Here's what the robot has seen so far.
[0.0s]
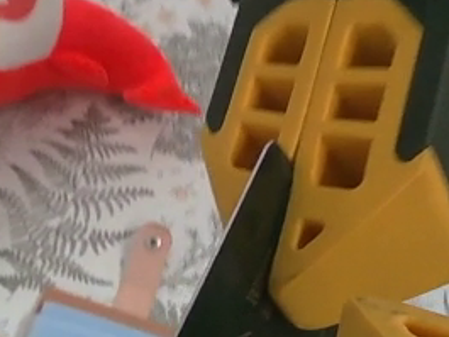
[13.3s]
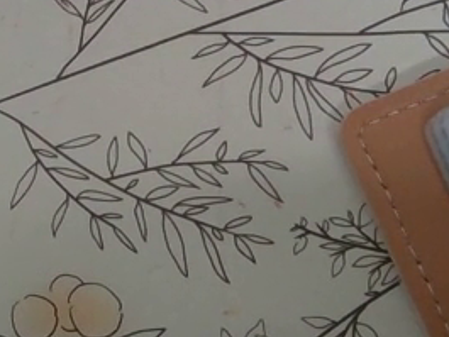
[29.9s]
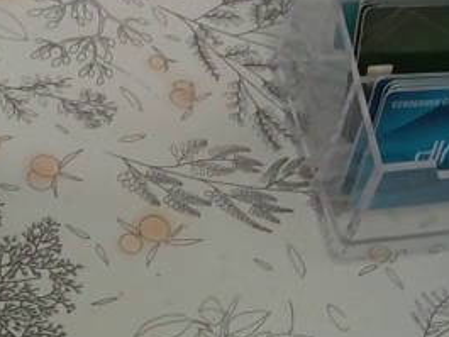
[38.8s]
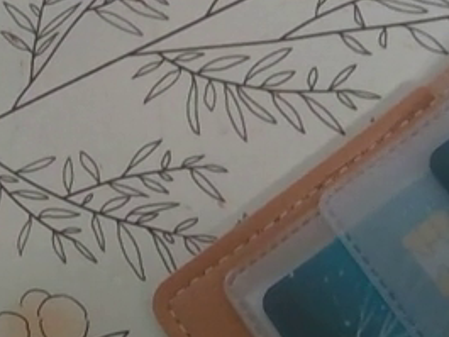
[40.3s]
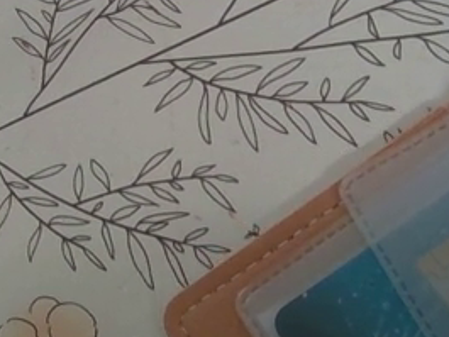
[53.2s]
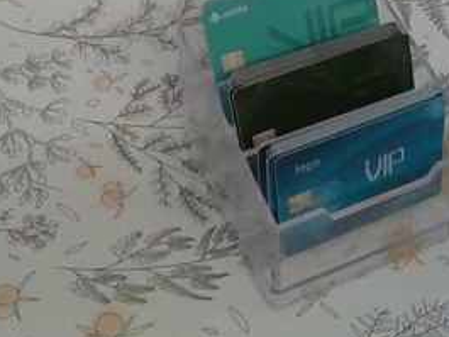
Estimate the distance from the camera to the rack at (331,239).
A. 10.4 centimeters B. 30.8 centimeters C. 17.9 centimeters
B. 30.8 centimeters
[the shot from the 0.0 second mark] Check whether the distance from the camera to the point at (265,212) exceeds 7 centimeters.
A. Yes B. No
A. Yes
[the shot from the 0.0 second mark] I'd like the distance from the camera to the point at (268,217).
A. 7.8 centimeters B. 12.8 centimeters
B. 12.8 centimeters
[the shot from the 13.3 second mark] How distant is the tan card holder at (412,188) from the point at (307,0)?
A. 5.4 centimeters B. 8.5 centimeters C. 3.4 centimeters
C. 3.4 centimeters
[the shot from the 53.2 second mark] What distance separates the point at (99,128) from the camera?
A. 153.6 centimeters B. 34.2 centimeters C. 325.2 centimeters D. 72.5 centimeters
B. 34.2 centimeters
